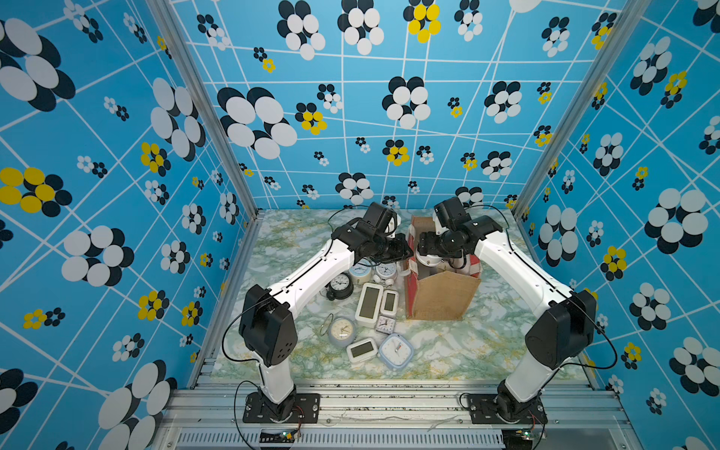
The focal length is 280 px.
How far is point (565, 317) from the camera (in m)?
0.442
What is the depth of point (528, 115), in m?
0.930
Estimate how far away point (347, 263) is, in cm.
57.1
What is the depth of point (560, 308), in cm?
45.0
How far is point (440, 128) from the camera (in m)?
0.979
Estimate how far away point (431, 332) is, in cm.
89.3
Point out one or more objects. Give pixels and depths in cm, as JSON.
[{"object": "large white digital clock", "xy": [368, 312], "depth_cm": 89.1}, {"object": "grey round clock wire handle", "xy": [341, 330], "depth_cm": 84.7}, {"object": "small white digital clock", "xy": [389, 306], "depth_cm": 91.6}, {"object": "small clear square clock", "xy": [384, 324], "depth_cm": 88.1}]
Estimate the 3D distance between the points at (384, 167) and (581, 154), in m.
0.662
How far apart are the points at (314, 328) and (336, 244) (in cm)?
44.5
